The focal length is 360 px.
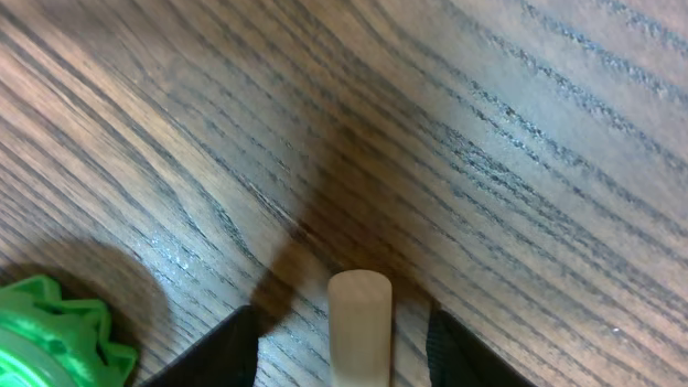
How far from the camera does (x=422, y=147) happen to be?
0.09 meters

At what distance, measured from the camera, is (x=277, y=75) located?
8.2 cm

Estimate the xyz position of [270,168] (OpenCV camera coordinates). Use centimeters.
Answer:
(-1.8, -0.6, 8.7)

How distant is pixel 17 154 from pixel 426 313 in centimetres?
11.1

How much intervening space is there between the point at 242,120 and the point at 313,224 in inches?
1.19

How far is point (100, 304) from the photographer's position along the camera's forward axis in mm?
96

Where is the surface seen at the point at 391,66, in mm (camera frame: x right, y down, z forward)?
(11, -28, 80)

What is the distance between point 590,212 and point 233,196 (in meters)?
0.09

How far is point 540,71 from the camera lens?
8.0cm

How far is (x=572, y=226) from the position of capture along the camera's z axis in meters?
0.09

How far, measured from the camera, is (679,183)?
0.09 m

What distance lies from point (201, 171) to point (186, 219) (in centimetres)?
1.3

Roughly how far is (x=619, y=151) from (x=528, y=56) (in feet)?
0.10

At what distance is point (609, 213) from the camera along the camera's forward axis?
8.7 cm

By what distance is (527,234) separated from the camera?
8.9cm

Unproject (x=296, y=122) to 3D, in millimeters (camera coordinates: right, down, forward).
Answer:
(-11, -16, 84)

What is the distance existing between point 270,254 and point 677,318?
109 mm

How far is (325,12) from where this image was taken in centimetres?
7.8
